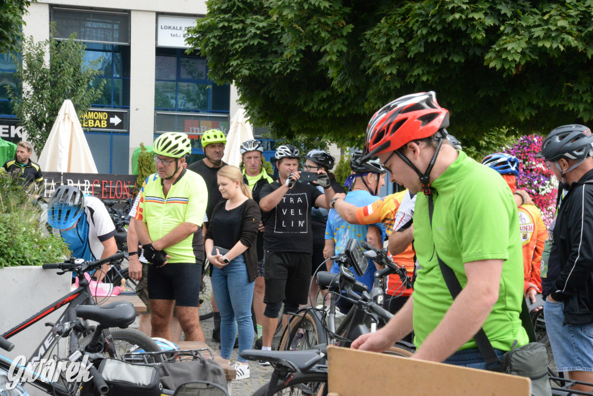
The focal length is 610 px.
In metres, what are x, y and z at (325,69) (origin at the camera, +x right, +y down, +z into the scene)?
(0.51, -2.24, 10.69)

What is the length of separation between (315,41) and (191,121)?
18.9 m

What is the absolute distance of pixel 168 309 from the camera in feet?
18.1

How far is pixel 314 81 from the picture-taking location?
1101 cm

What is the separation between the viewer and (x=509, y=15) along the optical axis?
24.7 feet

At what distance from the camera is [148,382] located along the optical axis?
3.32m

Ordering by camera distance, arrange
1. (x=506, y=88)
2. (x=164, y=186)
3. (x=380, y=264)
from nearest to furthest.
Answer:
(x=380, y=264)
(x=164, y=186)
(x=506, y=88)

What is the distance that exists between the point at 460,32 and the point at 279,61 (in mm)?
4192

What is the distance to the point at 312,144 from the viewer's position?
21.0m

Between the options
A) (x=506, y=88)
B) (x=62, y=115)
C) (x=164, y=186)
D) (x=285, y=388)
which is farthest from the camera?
(x=62, y=115)

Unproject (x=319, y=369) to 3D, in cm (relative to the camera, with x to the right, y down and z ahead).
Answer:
(12, 85, 304)

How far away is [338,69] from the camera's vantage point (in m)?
9.34

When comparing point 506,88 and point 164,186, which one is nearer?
point 164,186

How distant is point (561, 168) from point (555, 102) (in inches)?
170

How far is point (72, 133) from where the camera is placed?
14797mm

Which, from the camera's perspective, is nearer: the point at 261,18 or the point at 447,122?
the point at 447,122

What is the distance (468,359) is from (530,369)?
8.1 inches

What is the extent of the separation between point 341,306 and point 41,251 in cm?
252

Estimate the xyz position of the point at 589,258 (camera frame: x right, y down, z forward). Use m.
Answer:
(1.74, 0.36, 3.65)

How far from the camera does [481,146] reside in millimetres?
16359

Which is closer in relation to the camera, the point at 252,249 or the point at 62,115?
the point at 252,249

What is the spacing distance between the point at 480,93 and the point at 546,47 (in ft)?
3.85

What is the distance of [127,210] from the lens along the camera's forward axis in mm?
13109
